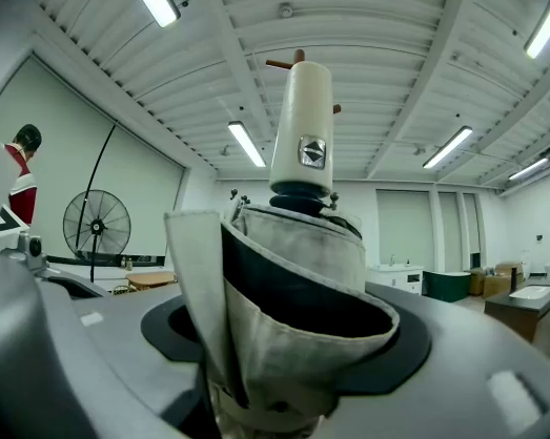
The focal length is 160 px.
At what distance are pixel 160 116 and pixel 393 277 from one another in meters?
4.897

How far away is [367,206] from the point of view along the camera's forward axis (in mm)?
3127

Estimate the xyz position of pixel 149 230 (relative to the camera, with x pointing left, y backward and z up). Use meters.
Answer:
(2.342, -2.583, -0.261)

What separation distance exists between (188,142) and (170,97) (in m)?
1.174

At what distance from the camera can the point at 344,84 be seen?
1271 millimetres

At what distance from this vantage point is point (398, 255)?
9.299ft

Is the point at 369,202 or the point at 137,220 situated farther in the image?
the point at 369,202

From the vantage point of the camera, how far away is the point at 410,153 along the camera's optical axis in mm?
2183

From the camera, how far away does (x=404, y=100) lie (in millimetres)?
1232

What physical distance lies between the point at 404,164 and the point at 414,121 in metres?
1.323

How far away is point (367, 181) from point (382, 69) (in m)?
2.549

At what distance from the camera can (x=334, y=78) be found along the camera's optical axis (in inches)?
48.10

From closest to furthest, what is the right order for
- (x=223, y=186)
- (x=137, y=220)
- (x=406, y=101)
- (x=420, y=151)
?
(x=406, y=101) < (x=420, y=151) < (x=137, y=220) < (x=223, y=186)

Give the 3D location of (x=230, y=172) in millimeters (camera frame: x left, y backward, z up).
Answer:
(1147, -3895, 1187)

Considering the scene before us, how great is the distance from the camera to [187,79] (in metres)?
1.334

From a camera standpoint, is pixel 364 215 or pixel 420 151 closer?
pixel 420 151

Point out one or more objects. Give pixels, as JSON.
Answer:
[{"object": "folded beige umbrella", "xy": [293, 285]}, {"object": "cream handle", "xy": [302, 132]}]

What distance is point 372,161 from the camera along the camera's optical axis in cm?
261.7
